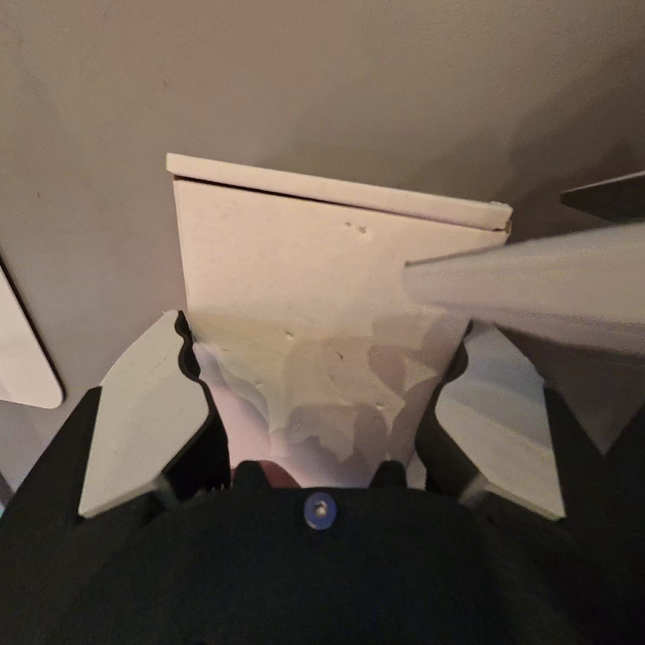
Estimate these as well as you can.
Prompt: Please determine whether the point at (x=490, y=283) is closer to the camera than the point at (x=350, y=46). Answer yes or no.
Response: yes

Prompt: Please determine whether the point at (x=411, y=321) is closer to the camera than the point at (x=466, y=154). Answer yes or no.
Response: yes

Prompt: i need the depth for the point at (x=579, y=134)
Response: ~4.1 inches

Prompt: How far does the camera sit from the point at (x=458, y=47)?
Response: ~4.0 inches

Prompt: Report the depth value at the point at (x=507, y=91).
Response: ~4.1 inches

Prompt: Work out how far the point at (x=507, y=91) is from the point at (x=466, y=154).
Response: ~0.9 inches

